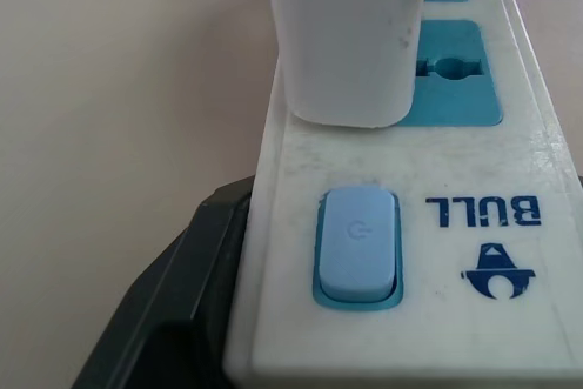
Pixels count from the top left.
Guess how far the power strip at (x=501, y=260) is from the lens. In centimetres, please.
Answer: 7.1 cm
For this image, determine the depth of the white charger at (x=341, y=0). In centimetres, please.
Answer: 6.9 cm
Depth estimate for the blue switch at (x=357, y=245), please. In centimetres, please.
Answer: 7.0 cm
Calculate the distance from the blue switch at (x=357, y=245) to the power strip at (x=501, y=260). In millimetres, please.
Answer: 22 mm
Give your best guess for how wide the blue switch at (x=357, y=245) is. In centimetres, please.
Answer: 1.2 cm
